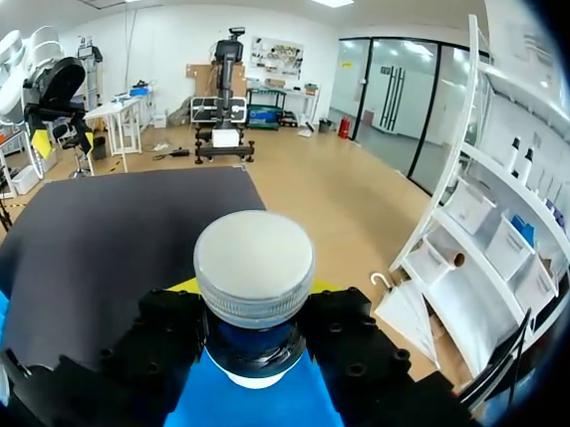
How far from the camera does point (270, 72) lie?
11.362 ft

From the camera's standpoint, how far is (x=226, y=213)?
41.0cm

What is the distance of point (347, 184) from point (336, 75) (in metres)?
3.184

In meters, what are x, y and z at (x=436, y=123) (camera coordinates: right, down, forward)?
(2.246, -1.223, 2.257)

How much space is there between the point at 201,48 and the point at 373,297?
4269 millimetres

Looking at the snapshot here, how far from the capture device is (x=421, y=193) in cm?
257.3

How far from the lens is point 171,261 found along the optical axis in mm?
292

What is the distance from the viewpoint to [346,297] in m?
0.083

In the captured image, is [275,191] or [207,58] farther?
[207,58]

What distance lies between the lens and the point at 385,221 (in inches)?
74.20

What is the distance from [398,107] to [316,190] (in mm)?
2302

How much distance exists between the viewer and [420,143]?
2623 millimetres

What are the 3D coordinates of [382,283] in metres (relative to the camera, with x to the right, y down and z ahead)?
(0.681, 0.489, 1.302)

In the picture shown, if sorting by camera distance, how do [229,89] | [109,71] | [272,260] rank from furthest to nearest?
[109,71]
[229,89]
[272,260]

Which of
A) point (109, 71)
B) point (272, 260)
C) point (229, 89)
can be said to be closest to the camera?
point (272, 260)

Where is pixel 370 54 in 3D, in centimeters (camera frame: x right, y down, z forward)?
(173.2, -297.1, 292.4)

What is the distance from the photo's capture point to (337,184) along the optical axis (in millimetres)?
2302

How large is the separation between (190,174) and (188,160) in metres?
1.977

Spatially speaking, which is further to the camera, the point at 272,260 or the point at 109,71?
the point at 109,71

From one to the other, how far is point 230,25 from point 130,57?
1.949 meters

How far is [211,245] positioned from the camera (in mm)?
71

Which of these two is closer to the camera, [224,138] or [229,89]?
[229,89]

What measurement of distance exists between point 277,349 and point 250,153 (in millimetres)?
2418
